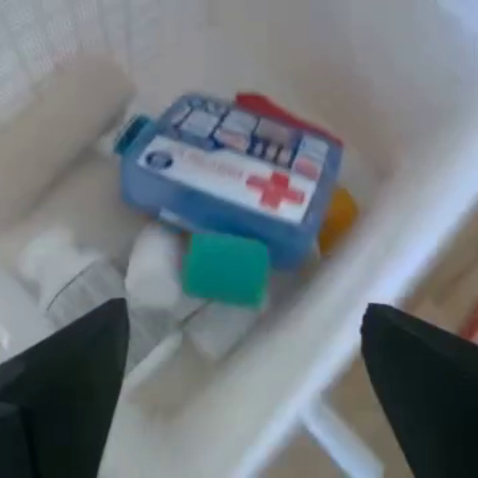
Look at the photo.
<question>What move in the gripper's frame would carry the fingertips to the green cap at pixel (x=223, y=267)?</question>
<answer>right 0.1 cm, down 6.4 cm and forward 18.5 cm</answer>
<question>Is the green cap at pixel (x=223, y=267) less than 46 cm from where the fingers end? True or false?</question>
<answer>true</answer>
